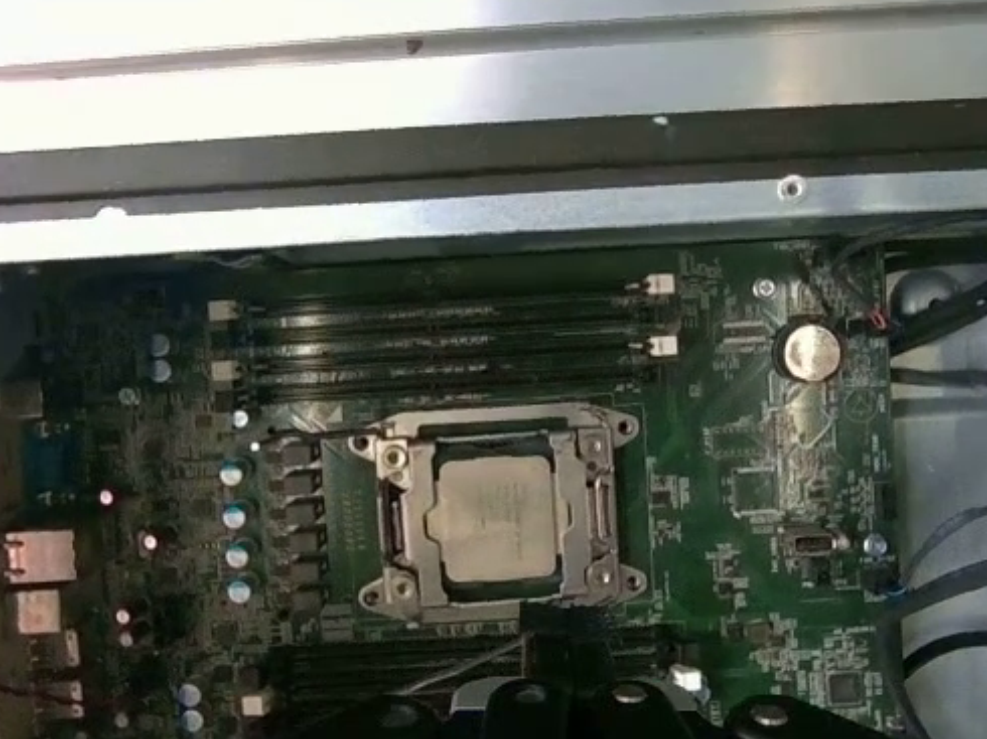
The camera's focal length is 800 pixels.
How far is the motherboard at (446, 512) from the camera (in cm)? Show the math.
Real span ≈ 30.4 cm
Edges: (3, 540), (890, 485)
Apparent span = √((890 - 3)² + (540 - 485)²) = 889 px
Depth = focal length · real span / apparent span = 800 · 30.4 / 889 = 27.4 cm
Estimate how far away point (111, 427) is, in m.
0.288
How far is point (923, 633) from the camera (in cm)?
29.8
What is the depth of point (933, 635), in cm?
29.8
